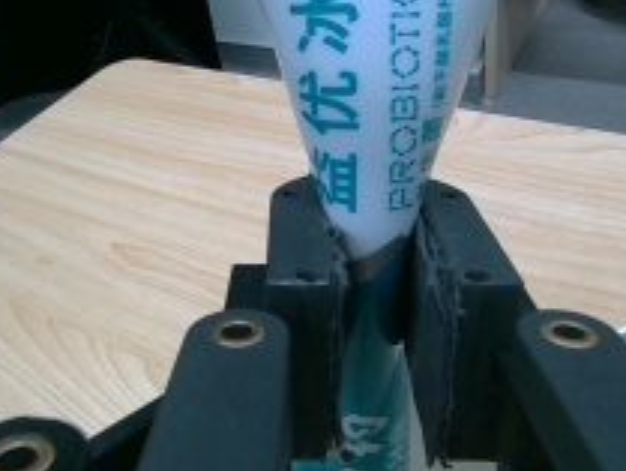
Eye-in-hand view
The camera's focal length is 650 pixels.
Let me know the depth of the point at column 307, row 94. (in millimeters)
About 77 mm.
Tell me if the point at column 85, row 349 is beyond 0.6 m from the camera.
No.
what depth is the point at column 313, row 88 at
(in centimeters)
I'd say 7.6 cm.
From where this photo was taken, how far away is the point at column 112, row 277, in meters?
Roughly 0.339 m from the viewpoint.
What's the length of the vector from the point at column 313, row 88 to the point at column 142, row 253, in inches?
That's roughly 11.4 in.
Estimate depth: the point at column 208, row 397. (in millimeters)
I'd say 62 mm.
